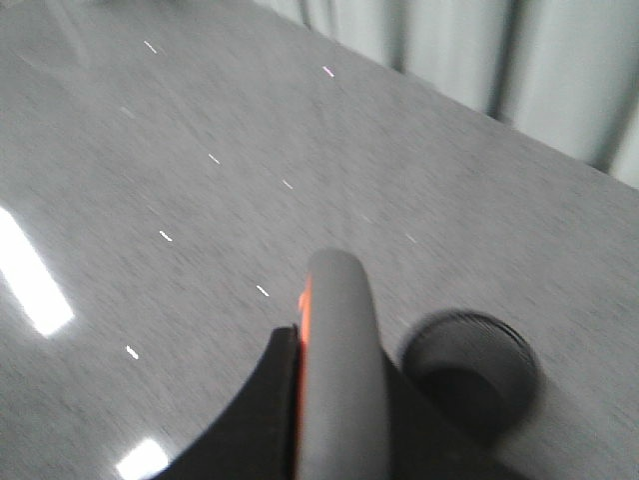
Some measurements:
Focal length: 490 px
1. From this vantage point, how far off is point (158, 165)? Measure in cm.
about 60.3 cm
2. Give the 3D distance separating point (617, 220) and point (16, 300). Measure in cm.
about 60.8 cm
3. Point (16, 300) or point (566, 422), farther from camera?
point (16, 300)
